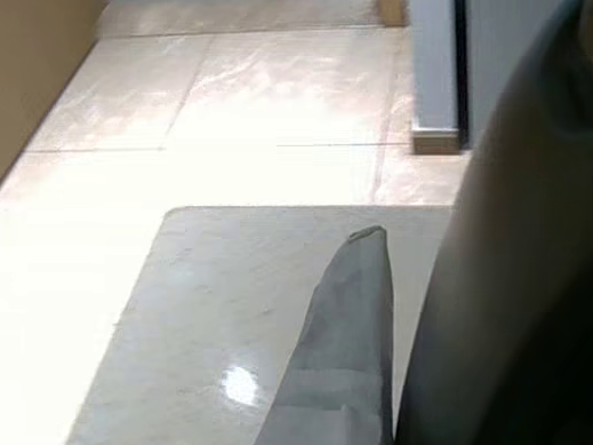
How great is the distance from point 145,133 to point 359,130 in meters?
0.628

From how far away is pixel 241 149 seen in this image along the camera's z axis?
6.946 feet

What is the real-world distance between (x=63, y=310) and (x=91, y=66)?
1118mm

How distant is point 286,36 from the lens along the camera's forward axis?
8.422ft

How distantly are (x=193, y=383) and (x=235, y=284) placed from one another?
2.66 inches

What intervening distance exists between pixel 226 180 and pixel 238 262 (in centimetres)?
159.5

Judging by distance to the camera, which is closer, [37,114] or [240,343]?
[240,343]

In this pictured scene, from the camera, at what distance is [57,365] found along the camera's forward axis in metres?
1.617

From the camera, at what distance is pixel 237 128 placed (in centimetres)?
218.9

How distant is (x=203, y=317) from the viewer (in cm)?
40.7

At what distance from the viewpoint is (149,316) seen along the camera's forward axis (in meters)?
0.416

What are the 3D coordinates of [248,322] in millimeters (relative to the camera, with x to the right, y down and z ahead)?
(-25, 54, 397)

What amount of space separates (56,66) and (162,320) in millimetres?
2241

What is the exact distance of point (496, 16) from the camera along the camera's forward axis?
1.394 m

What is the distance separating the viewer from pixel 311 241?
0.434m

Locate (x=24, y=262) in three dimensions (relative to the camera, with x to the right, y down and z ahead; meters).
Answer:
(-0.658, 0.104, 1.893)

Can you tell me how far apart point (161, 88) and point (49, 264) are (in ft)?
2.567

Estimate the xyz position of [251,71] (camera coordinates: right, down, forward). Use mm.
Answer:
(-135, -467, 2422)

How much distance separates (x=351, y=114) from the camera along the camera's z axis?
2.157 m
